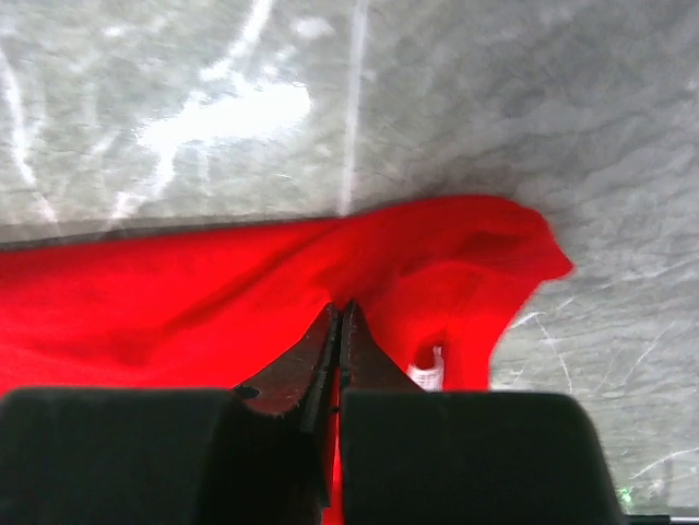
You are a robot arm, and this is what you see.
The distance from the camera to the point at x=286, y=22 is 106 mm.
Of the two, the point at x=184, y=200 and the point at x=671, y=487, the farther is the point at x=671, y=487.
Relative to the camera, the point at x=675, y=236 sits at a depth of 144 mm.
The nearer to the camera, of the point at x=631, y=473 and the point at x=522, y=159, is the point at x=522, y=159.
